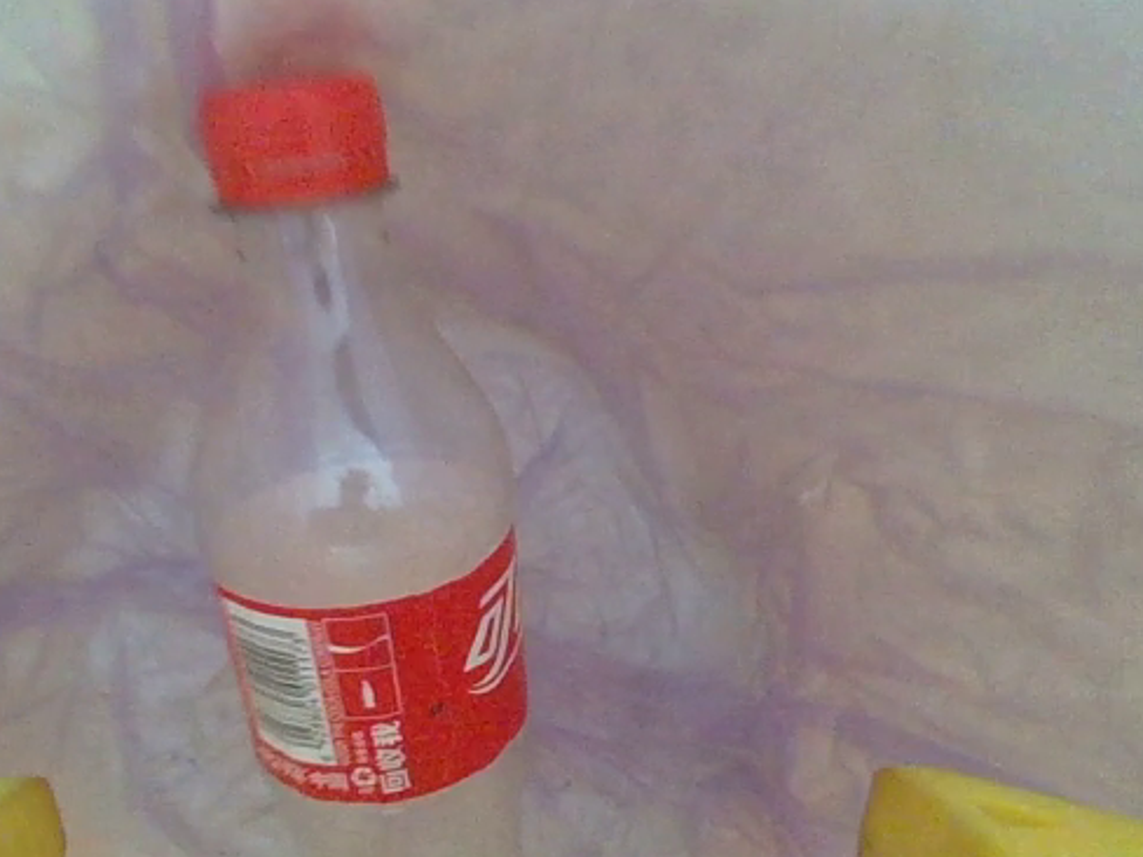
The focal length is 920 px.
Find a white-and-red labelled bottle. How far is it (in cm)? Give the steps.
Pixel: (352, 471)
Edges: (212, 571), (514, 549)
Apparent size = √((514 - 212)² + (571 - 549)²) = 303 px
Actual size ≈ 5.6 cm
Depth = focal length × actual size / apparent size = 920 × 5.6 / 303 = 17.0 cm
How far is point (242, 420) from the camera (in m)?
0.162
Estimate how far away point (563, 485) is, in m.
0.293
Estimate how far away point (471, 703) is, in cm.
17.8
